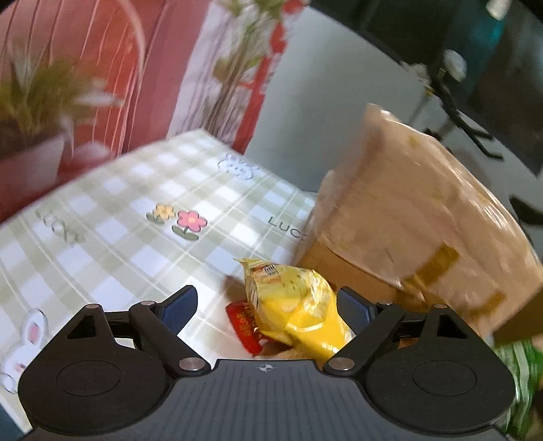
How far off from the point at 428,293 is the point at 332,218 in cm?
13.7

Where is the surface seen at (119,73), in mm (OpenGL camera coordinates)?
(-232, 246, -291)

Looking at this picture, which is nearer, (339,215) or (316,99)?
(339,215)

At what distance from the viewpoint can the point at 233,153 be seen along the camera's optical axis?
20.56 inches

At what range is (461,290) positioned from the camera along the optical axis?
20.8cm

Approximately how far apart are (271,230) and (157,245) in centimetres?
17.0

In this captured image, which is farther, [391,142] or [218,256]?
[218,256]

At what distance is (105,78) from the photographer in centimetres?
27.5

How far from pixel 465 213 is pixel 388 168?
8.4cm

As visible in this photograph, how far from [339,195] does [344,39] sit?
3.771 feet

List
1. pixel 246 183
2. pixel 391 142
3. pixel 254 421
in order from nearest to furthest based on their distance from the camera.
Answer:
pixel 254 421
pixel 391 142
pixel 246 183

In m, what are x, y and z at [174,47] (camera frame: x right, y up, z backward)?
(-0.167, 0.328, -0.347)

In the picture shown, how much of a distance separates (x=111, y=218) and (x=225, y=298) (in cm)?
17.5

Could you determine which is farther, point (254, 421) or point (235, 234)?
point (235, 234)

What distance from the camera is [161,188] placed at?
1.155 ft

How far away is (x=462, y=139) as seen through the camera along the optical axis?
111.0 centimetres

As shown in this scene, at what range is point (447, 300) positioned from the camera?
0.722ft

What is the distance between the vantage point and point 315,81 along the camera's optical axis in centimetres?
104.4

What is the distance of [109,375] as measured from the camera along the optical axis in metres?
0.05

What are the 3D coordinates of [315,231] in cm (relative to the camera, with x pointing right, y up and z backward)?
(4.9, -0.2, -25.3)

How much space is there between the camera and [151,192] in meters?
0.34

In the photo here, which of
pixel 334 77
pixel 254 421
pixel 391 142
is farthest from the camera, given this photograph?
pixel 334 77

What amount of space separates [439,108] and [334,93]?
0.82 meters
